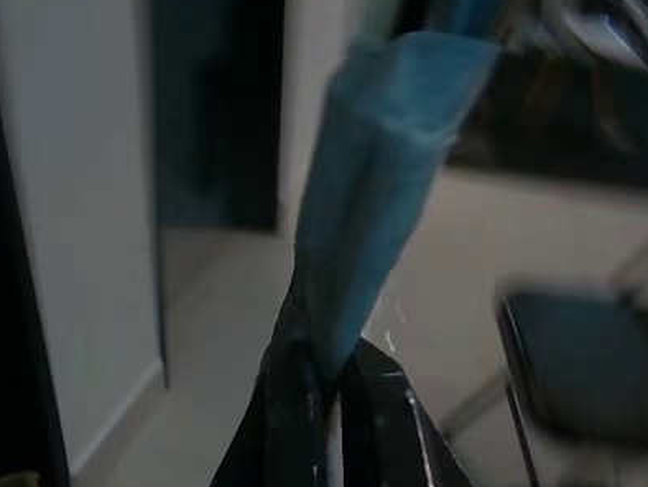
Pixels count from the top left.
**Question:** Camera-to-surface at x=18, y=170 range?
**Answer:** Roughly 27.0 inches.

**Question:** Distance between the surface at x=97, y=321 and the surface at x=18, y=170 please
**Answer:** Roughly 11.0 inches.

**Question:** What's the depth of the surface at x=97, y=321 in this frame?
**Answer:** Roughly 35.2 inches.

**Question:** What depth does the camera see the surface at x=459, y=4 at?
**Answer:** Roughly 3.1 inches.

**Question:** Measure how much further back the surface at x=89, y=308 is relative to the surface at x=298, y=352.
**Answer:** Roughly 30.9 inches.

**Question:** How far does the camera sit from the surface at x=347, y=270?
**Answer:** Roughly 3.2 inches.

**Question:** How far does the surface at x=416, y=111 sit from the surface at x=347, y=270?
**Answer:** Roughly 0.8 inches.

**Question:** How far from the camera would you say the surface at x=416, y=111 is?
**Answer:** Roughly 2.9 inches.

